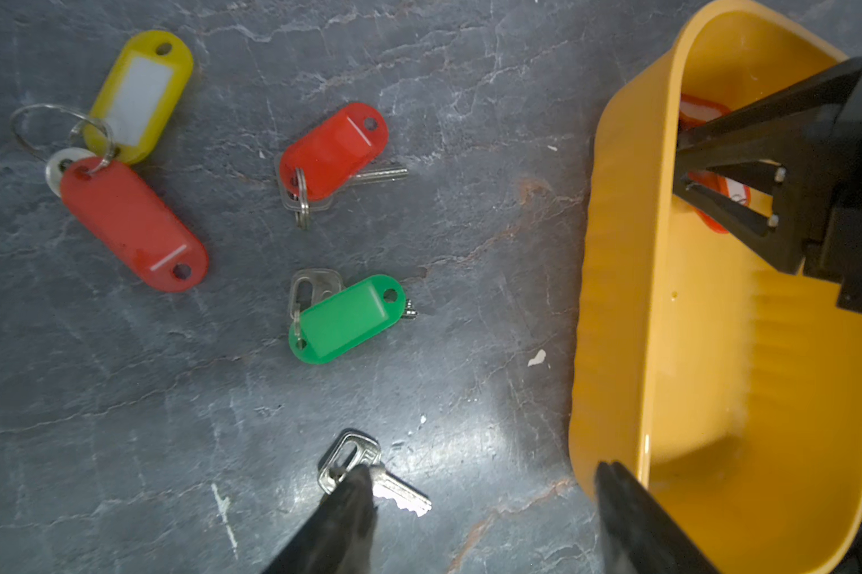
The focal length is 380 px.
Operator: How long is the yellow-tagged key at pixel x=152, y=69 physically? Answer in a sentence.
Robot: At full length, the yellow-tagged key at pixel x=152, y=69 measures close to 0.042 meters.
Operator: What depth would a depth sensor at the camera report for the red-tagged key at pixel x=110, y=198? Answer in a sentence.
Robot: The camera sees the red-tagged key at pixel x=110, y=198 at a depth of 0.126 meters.
